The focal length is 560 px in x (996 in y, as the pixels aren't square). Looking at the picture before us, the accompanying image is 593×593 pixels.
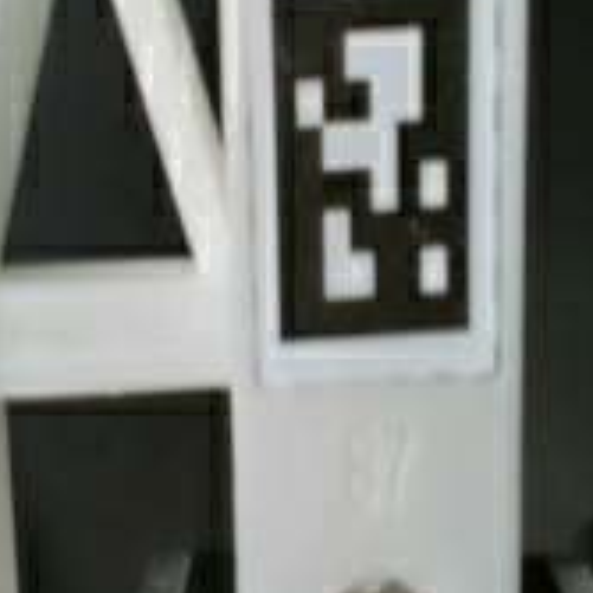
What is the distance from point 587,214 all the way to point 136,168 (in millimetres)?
173

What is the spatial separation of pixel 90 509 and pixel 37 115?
3.35 inches

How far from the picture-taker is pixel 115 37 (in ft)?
0.647

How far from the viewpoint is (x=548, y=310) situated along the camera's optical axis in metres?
0.222

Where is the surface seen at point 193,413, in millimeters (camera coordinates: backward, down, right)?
(-219, 25, -40)

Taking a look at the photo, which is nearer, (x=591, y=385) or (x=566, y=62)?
(x=566, y=62)

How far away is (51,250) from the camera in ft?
0.679

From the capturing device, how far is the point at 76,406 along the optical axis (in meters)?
0.216

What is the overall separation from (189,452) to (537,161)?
0.149 metres

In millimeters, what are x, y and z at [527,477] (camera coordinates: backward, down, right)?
(-233, 43, 98)

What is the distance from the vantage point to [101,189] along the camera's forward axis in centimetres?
20.5

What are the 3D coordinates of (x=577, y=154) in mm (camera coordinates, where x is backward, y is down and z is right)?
(-213, -31, 109)

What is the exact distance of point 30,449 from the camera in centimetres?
21.7

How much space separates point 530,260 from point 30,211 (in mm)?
187

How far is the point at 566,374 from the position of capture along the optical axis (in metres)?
0.227

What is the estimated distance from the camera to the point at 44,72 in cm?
19.8

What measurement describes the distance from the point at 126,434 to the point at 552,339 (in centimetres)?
17.1

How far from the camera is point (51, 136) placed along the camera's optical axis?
20.1 cm

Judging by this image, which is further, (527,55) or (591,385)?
(591,385)
